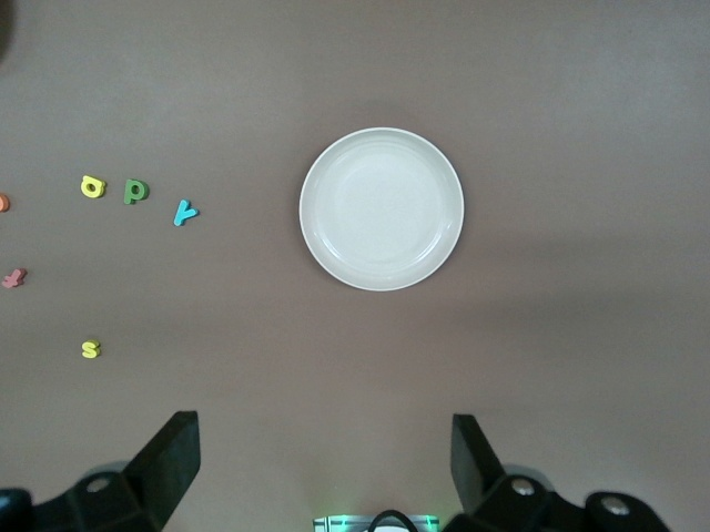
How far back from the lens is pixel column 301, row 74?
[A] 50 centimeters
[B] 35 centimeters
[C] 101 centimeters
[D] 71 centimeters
[A] 50 centimeters
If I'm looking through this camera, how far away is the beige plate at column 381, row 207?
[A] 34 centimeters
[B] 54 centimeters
[B] 54 centimeters
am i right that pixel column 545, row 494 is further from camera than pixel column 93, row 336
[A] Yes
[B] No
[B] No
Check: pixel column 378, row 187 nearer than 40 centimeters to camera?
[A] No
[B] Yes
[A] No
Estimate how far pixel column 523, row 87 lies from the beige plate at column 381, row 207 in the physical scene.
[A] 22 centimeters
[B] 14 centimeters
[A] 22 centimeters
